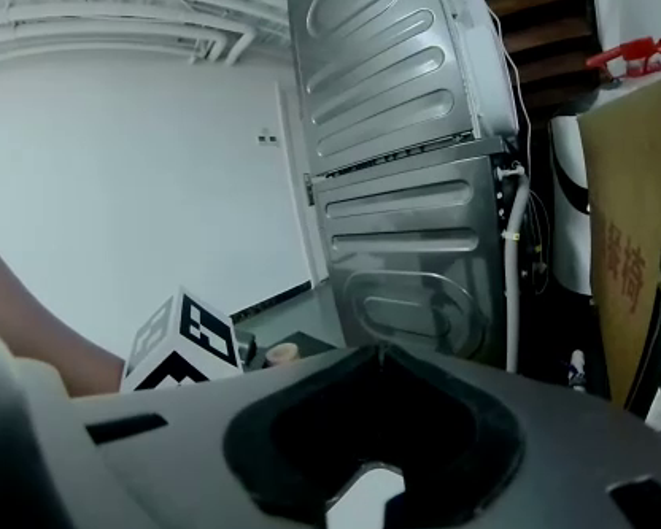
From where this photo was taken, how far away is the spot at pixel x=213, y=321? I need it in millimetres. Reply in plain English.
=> The spot at pixel x=213, y=321 lies at roughly 197 millimetres from the camera.
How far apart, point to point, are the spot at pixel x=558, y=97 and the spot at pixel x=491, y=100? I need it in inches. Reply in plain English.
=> Straight-line distance, the spot at pixel x=558, y=97 to the spot at pixel x=491, y=100: 70.8 inches.
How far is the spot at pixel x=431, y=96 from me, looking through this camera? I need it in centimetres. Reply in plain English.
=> The distance from the camera to the spot at pixel x=431, y=96 is 35.5 centimetres.
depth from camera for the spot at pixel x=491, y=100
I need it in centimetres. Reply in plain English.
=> The spot at pixel x=491, y=100 is at a depth of 31.3 centimetres.
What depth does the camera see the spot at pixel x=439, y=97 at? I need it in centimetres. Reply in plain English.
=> The camera is separated from the spot at pixel x=439, y=97 by 34.6 centimetres.
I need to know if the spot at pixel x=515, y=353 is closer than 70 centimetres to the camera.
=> Yep.
